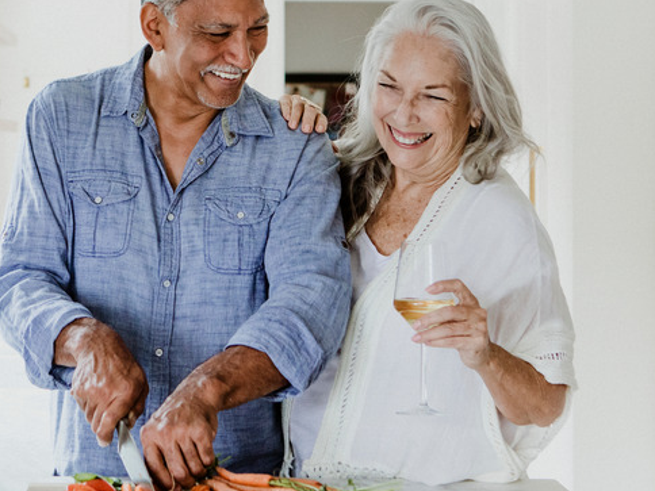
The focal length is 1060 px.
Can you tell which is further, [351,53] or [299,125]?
[351,53]

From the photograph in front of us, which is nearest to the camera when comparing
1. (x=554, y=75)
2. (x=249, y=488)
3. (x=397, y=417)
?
(x=249, y=488)

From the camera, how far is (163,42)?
185cm

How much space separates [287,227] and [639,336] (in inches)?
94.1

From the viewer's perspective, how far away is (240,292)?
1818 mm

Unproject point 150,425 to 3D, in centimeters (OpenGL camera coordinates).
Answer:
(-24, -24, -141)

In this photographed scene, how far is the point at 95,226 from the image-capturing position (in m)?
1.80

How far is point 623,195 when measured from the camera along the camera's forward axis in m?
3.84

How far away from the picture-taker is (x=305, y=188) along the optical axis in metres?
1.85

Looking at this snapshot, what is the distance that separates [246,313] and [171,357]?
15 centimetres

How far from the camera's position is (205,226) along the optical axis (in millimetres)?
1817

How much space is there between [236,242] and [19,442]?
28.1 inches

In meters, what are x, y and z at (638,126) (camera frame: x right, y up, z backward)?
(1.09, 0.42, -3.82)

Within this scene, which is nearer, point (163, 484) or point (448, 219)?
point (163, 484)

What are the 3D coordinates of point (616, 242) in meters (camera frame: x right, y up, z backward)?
(1.02, 0.01, -3.84)

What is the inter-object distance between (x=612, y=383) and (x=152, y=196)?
250 cm

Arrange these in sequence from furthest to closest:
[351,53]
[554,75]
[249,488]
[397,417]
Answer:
[351,53]
[554,75]
[397,417]
[249,488]

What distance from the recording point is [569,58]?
3.87 meters

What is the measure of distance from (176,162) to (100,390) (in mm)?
540

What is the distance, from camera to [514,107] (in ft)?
6.15

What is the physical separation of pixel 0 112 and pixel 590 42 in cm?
346

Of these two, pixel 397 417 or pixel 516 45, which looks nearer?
pixel 397 417

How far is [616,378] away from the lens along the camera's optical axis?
3873 mm
